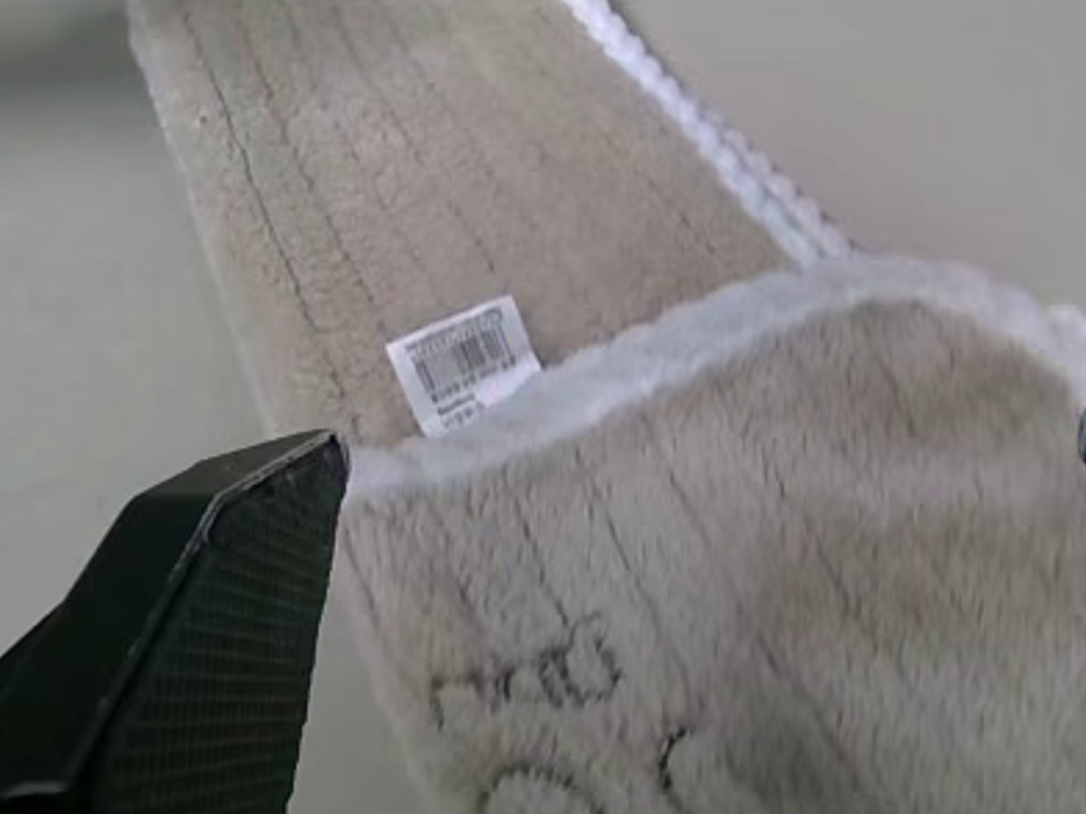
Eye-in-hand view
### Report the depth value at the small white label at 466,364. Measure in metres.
0.192

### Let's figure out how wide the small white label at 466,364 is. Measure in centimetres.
2.4

